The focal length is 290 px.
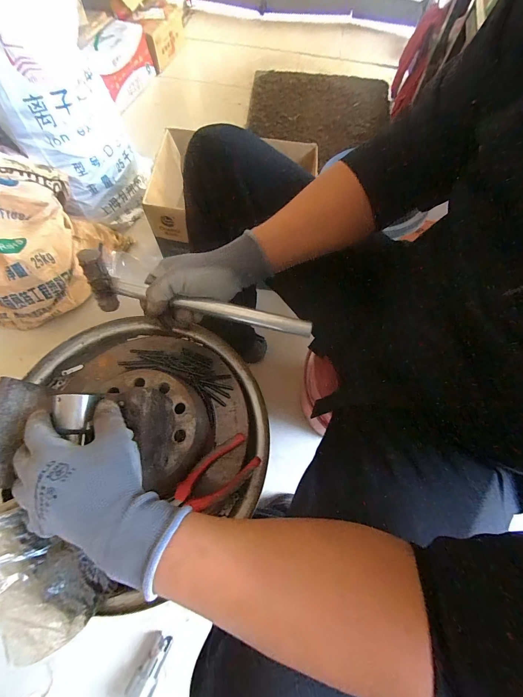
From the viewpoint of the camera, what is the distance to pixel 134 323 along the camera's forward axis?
47.5cm

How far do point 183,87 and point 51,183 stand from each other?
3.228ft

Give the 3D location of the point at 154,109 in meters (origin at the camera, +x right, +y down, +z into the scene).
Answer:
(-0.463, -1.037, 1.267)

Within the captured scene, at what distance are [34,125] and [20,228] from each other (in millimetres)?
240

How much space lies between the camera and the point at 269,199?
539 millimetres

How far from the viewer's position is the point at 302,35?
1387 mm

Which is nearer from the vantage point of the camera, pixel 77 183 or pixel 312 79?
pixel 77 183

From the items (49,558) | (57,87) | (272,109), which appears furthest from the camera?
(272,109)

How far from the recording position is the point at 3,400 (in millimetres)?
287

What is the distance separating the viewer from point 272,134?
115.2 centimetres

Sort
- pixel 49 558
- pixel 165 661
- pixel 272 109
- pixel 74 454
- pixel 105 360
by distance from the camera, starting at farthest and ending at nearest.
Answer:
pixel 272 109
pixel 165 661
pixel 105 360
pixel 49 558
pixel 74 454

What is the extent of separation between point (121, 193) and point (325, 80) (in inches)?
39.55

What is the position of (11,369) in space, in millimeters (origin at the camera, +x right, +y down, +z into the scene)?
(-690, 59, 808)

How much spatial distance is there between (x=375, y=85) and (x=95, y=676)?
1.961m

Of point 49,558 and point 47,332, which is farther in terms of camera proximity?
point 47,332

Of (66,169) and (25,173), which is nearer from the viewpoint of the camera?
(25,173)

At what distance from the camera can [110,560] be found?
20.5 cm

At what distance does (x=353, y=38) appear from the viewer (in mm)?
1348

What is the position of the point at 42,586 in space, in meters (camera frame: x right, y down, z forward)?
(-0.231, 0.251, 0.309)

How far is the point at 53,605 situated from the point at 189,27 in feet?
6.632

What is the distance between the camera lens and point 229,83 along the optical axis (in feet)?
4.367

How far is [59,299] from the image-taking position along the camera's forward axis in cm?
78.4

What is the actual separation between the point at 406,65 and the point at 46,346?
4.628ft
